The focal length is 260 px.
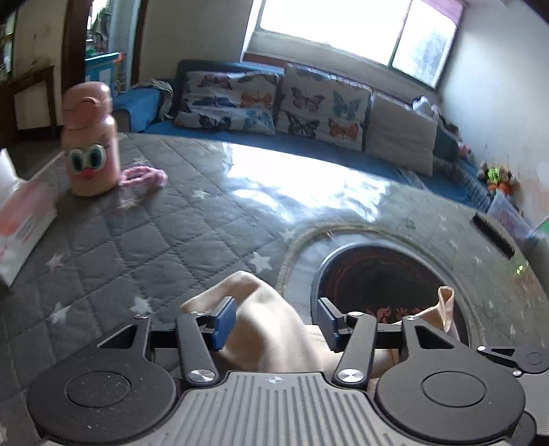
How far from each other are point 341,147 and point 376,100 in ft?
1.47

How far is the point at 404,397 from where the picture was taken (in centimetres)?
4.8

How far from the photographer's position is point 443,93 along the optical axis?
1.99 m

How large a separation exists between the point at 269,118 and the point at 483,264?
1.43 meters

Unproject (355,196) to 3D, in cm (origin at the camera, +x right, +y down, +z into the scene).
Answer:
(14.1, -7.9, 44.1)

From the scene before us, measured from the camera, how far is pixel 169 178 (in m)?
0.35

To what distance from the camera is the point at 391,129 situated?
155.8 centimetres

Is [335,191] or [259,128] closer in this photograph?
[335,191]

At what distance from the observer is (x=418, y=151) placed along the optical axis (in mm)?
1597

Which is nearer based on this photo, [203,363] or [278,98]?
[203,363]

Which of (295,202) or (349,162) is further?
(349,162)

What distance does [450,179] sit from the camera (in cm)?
171.1

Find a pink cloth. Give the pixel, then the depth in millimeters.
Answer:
(144, 175), 336 millimeters

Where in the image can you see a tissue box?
(20,223)

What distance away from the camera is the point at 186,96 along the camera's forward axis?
1.36m

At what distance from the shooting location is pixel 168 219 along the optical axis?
29.3cm

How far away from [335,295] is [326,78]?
5.252 ft

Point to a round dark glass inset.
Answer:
(394, 284)

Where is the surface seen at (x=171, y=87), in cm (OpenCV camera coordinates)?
(-69.2, -100.3, 134.5)

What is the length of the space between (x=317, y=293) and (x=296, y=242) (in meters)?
0.07
